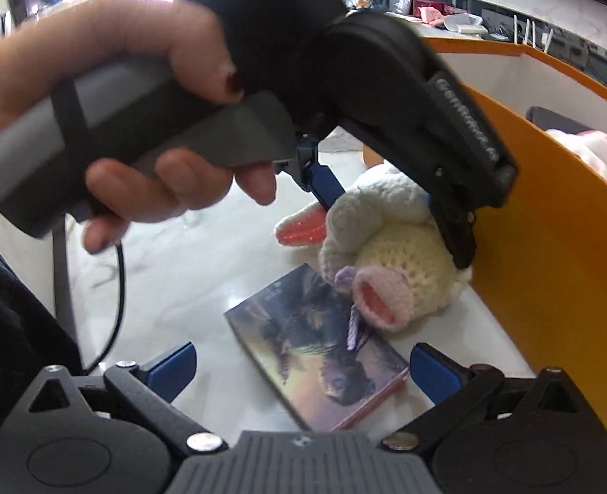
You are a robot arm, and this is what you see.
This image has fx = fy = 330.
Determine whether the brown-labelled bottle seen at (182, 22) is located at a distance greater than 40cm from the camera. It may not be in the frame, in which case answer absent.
absent
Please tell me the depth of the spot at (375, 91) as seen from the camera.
11.5cm
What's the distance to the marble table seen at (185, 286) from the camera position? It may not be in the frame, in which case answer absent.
23.2cm
